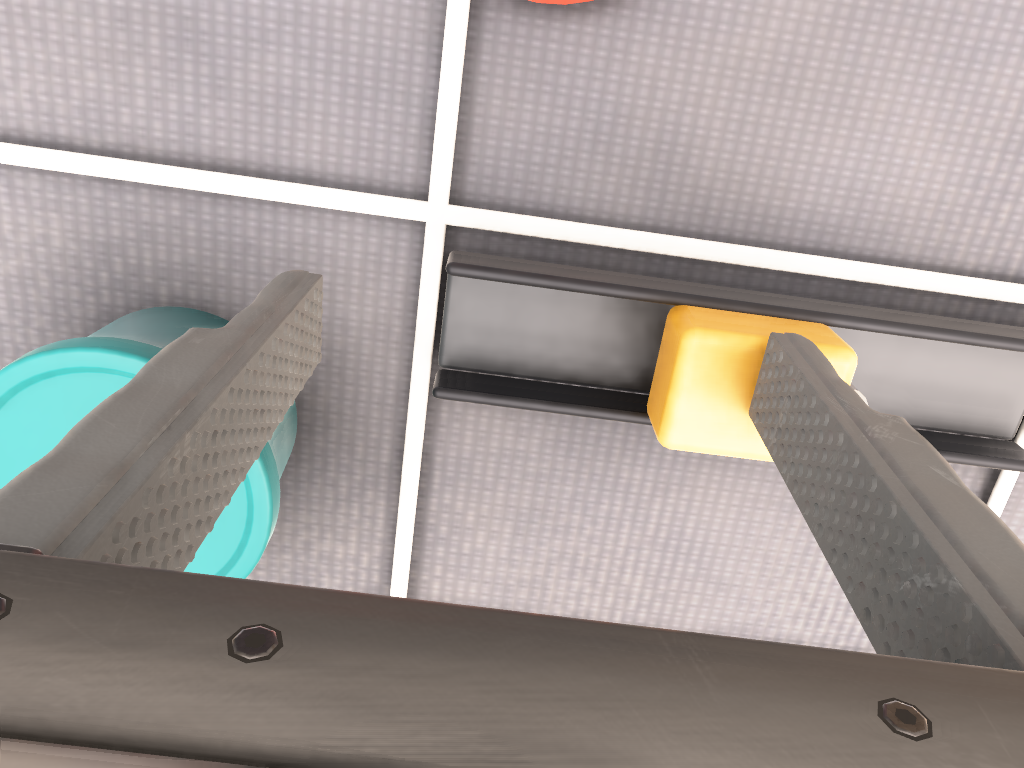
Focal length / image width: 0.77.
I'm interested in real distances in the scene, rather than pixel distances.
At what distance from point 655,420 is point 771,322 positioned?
0.137 ft

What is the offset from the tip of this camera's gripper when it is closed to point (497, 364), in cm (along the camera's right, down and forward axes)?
(-1.2, 0.4, 4.2)

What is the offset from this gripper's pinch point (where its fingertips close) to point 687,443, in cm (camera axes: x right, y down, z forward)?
(4.0, 2.6, 1.0)

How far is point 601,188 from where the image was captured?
237mm

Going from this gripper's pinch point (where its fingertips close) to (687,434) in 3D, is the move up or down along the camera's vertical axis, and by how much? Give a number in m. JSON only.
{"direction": "down", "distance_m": 0.024}

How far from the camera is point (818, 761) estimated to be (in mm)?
66

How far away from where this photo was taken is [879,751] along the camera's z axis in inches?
2.69

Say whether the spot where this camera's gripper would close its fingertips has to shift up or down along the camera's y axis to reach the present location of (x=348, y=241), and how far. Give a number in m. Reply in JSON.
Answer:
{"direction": "up", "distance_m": 0.033}

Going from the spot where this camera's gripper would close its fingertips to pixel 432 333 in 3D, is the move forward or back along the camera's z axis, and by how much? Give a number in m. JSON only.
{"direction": "forward", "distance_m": 0.041}

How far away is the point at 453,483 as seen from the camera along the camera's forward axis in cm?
27.6

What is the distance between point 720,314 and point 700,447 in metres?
0.037

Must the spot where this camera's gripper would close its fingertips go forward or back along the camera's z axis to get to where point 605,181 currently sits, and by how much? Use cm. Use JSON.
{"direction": "forward", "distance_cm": 2.8}

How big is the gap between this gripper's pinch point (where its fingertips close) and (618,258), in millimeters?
53

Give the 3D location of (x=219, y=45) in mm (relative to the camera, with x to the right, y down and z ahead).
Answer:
(-81, -94, 221)

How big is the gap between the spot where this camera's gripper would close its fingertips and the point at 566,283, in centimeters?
2.4

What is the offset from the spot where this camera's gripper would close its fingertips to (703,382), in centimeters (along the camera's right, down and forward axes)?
(4.3, 1.0, 0.3)

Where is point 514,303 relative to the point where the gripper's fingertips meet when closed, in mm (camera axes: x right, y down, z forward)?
(-7, -14, 35)

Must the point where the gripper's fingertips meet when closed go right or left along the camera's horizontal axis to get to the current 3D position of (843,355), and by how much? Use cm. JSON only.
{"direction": "right", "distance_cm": 7.9}

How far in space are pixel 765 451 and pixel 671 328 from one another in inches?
1.66

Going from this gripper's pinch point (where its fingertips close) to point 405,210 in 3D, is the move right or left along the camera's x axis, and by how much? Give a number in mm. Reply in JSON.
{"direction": "left", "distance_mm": 39}
